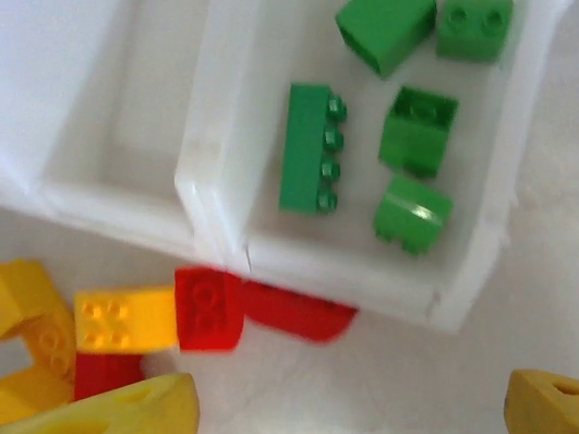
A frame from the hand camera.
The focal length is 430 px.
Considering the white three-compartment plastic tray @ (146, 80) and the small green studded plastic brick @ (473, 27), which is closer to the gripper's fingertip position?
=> small green studded plastic brick
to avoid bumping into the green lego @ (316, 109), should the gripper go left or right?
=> right
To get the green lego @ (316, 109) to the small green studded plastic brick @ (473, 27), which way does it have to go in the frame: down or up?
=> up
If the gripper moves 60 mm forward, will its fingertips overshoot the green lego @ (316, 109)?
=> Nope
